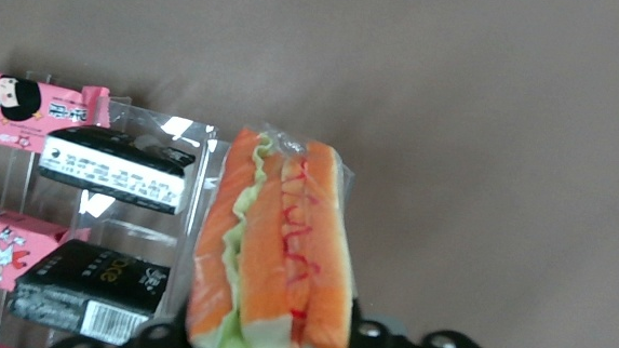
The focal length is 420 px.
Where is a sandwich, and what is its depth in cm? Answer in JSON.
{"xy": [269, 310], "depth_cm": 10.8}
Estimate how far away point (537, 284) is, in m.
0.38
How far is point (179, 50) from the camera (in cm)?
34.8
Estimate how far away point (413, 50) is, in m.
0.36
